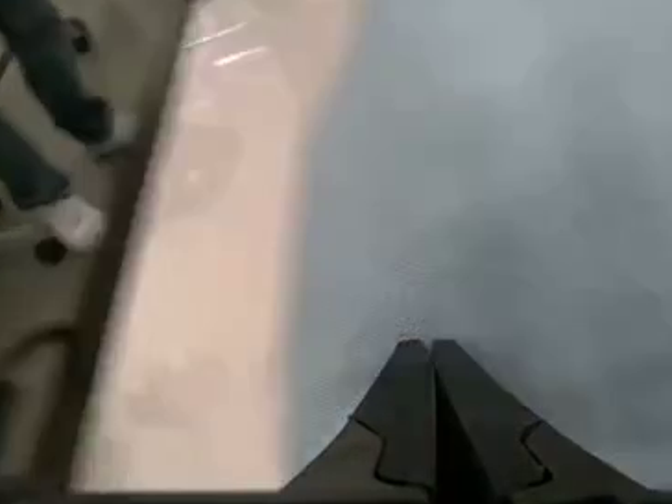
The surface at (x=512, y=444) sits 66 millimetres from the camera.
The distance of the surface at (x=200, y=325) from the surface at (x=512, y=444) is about 163 millimetres.
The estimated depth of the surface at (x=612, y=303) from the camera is 165 millimetres.
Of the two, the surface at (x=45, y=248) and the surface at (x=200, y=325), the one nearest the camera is the surface at (x=200, y=325).
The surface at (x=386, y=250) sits 204 millimetres from the camera.
